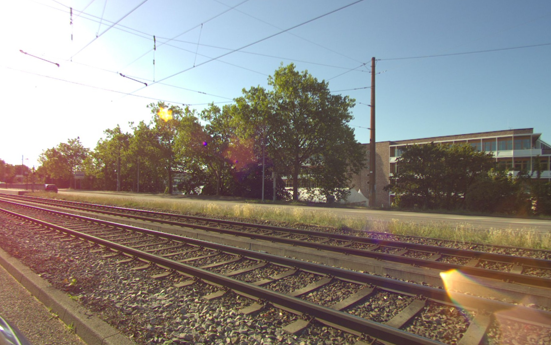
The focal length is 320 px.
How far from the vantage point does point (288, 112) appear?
109 feet

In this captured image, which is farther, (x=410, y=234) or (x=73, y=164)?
(x=73, y=164)

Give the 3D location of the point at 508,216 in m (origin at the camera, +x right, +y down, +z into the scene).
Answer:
(13.73, 2.54, 19.19)

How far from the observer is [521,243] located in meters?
7.40

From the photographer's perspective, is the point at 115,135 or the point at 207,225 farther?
the point at 115,135

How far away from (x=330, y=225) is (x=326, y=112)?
21.9 m

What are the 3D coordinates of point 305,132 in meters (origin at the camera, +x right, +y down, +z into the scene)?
(3.21, -4.19, 34.96)

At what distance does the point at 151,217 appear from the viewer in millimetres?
14360

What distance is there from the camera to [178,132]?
4650 centimetres

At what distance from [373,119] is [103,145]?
50.3 meters

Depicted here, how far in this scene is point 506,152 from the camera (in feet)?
217

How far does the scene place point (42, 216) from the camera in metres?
14.7

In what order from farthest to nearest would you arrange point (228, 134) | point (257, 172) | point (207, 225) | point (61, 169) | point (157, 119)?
point (61, 169) > point (157, 119) > point (257, 172) > point (228, 134) > point (207, 225)

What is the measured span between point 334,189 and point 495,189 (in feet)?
54.3

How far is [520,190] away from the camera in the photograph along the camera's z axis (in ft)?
66.4

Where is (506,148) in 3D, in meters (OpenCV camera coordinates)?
(47.60, -4.85, 67.20)

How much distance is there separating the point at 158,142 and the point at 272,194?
19968 mm

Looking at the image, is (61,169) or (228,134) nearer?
(228,134)

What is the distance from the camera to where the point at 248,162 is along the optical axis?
41366 mm

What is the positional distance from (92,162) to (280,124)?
50.0m

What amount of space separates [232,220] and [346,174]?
2558 centimetres

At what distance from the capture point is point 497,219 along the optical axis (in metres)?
17.4

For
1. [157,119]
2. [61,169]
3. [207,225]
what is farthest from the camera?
[61,169]
